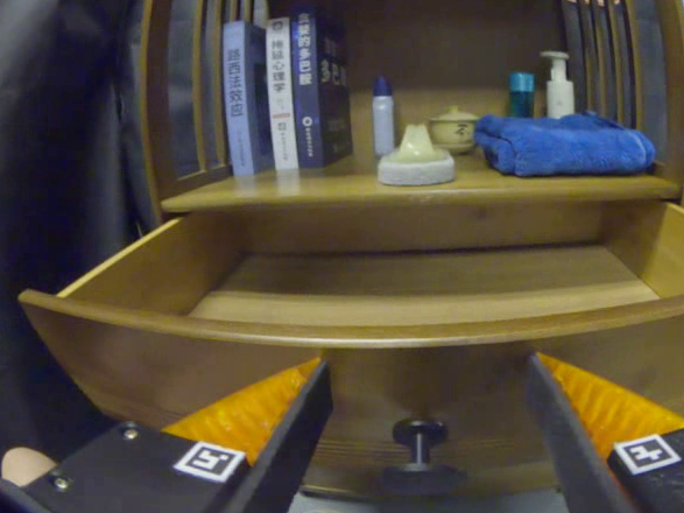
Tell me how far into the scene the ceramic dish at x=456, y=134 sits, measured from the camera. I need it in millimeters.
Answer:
494 mm.
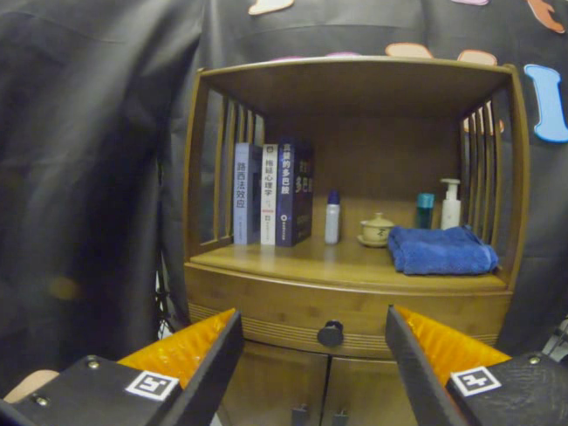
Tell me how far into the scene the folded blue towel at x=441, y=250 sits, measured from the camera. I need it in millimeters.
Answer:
397 mm.
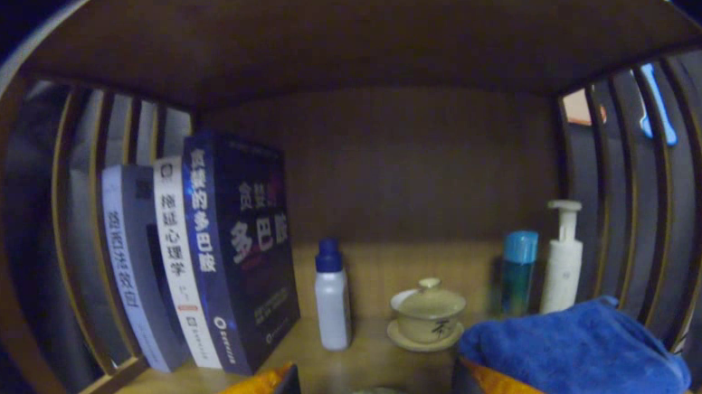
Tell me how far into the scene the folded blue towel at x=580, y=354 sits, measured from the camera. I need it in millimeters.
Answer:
146 mm.
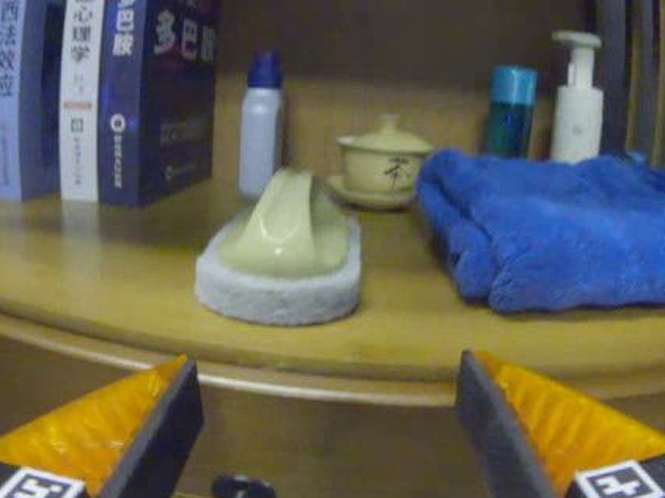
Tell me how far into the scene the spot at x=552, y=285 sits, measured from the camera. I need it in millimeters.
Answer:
209 mm.
